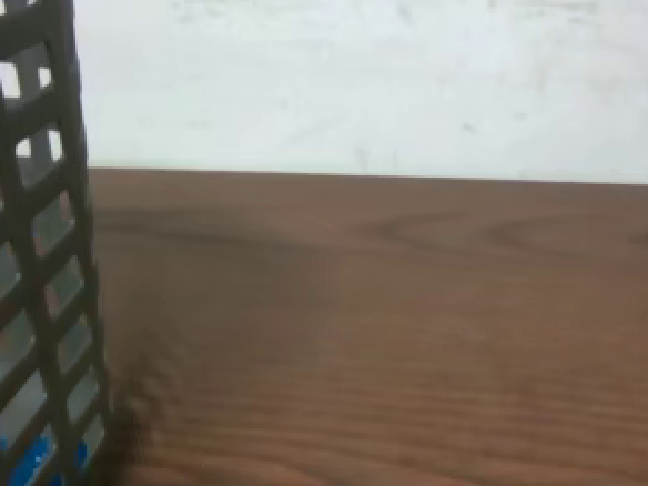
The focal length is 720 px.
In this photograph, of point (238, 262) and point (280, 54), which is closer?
point (238, 262)

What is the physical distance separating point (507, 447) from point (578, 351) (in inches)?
3.60

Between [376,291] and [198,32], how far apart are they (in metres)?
0.27

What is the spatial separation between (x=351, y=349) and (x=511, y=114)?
27.4cm

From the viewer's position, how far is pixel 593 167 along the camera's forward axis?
0.59 meters

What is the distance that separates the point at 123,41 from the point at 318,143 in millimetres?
169

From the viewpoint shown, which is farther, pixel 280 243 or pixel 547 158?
pixel 547 158

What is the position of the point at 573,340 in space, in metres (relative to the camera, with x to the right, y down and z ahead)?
(0.145, 0.057, 0.403)

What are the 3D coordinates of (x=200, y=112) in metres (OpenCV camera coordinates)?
(-0.098, -0.106, 0.620)

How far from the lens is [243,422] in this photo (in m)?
0.36

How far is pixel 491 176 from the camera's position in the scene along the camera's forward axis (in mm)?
606

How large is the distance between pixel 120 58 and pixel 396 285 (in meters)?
0.30

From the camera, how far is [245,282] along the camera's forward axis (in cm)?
48.0

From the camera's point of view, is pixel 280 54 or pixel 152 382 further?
pixel 280 54

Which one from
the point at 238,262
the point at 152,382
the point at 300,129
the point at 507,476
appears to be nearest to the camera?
the point at 507,476

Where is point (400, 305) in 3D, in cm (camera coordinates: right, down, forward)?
(4.8, 3.9, 44.6)

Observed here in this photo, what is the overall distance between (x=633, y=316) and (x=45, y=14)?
1.151 feet

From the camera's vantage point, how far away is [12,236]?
22.5 centimetres

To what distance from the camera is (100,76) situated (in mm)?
618

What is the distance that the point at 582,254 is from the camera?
1.611ft

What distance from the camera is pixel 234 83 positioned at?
603 millimetres

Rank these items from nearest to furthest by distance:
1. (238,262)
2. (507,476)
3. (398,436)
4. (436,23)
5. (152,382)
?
(507,476)
(398,436)
(152,382)
(238,262)
(436,23)

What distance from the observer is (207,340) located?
16.72 inches
